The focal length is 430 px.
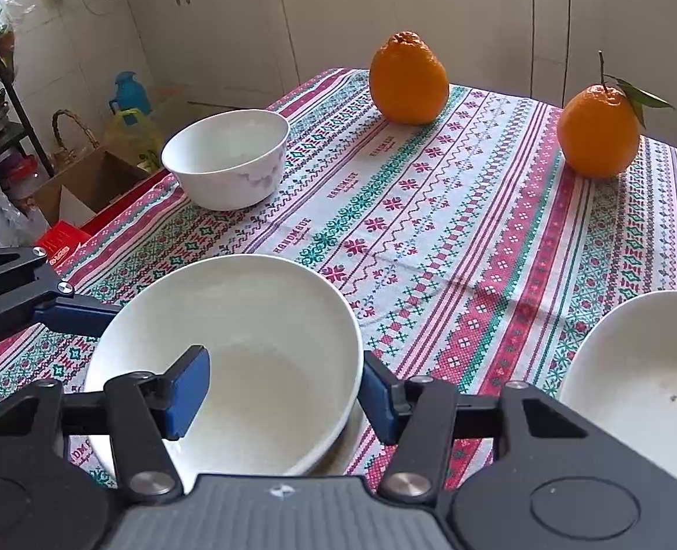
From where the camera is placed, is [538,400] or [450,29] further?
[450,29]

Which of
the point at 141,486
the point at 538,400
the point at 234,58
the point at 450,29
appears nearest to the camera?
the point at 141,486

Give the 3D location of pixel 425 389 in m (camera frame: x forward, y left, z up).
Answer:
(0.099, -0.021, -0.027)

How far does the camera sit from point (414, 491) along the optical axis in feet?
0.192

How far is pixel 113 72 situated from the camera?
1531mm

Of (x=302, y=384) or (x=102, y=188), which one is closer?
(x=302, y=384)

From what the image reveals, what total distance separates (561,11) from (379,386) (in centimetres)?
102.3

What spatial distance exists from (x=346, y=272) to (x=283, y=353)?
0.424 ft

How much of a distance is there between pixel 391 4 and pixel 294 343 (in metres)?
1.106

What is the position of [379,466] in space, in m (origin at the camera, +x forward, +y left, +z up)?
(0.200, -0.022, -0.094)

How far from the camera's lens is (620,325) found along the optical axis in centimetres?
19.8

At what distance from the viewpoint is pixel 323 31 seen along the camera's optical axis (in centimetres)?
115.0

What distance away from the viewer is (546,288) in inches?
10.49

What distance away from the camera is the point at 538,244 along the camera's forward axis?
295mm

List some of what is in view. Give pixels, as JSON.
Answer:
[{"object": "small bowl", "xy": [228, 157]}]

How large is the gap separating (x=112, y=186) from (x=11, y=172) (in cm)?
51.9

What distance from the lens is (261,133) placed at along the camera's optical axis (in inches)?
14.61

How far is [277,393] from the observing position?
0.548 feet
